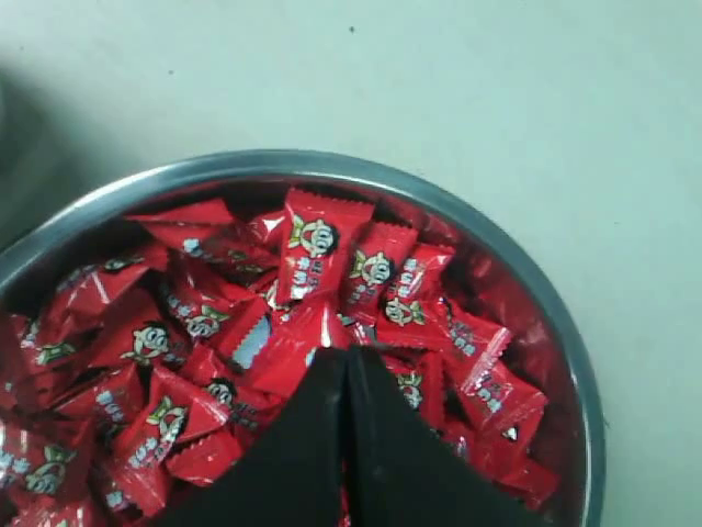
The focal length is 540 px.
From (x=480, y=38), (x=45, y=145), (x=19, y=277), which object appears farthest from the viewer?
(x=480, y=38)

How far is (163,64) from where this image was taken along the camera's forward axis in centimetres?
18.3

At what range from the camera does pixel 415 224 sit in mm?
186

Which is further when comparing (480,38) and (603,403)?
(603,403)

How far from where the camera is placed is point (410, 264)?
0.19 metres

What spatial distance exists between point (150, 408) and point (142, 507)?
0.03 metres

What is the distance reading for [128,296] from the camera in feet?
0.54

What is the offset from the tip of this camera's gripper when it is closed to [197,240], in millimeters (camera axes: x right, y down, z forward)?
(-43, -32, 36)

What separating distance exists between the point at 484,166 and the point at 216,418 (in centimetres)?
13.4

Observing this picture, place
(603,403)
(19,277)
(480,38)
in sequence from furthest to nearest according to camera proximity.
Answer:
(603,403), (480,38), (19,277)

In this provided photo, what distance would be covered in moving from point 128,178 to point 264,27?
75 millimetres

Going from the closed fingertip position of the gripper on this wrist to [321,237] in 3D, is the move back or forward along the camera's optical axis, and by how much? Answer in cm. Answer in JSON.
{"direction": "forward", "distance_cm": 5.3}

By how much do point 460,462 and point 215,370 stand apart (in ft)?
0.41

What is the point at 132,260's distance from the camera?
6.31 inches

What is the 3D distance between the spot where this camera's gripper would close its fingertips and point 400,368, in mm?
84

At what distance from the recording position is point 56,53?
176 millimetres

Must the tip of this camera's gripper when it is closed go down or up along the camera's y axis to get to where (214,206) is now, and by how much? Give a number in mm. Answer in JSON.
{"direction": "up", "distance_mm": 42}

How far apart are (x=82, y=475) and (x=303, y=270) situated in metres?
0.09

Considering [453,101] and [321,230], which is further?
[453,101]

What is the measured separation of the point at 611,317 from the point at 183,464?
179 mm

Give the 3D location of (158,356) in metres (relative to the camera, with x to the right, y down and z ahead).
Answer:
(-0.061, 0.037, 0.175)

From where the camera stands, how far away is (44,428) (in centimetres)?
15.5

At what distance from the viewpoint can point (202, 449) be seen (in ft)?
0.56

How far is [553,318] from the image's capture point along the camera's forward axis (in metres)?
0.18

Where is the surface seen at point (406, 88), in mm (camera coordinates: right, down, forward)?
(21, -56, 201)

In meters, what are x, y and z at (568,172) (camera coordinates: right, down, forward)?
(0.089, -0.027, 0.220)

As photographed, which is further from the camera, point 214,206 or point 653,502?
point 653,502
